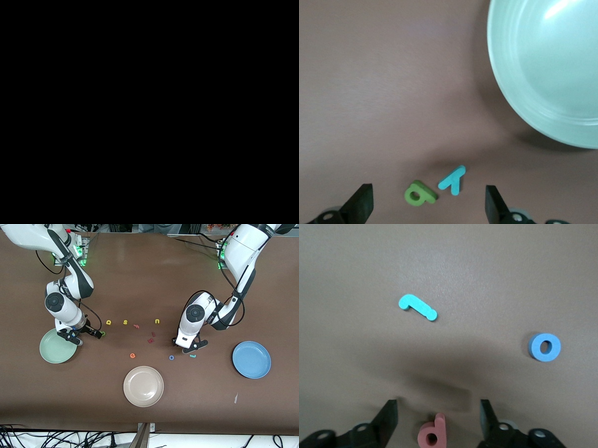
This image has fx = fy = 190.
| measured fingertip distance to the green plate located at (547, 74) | 0.147 m |
